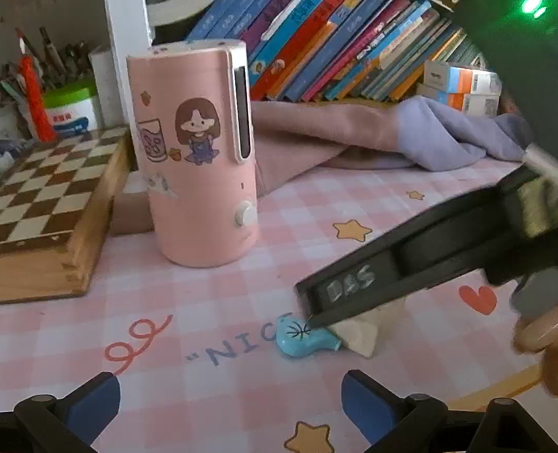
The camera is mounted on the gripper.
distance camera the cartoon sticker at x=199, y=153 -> It's 0.247 metres away.
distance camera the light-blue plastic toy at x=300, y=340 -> It's 0.231 metres away.
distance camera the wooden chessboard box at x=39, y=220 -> It's 0.272 metres away.
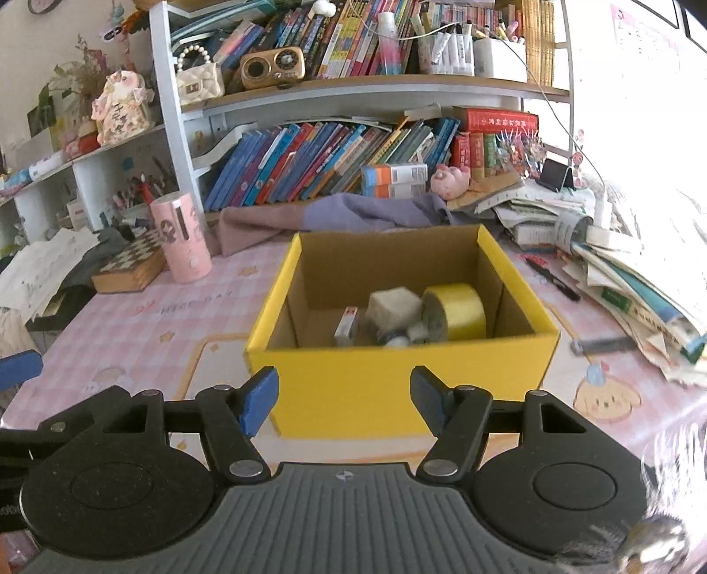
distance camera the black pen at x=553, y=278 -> It's 0.470 metres away.
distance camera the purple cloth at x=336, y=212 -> It's 0.670 metres away.
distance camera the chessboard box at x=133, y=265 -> It's 0.572 metres away.
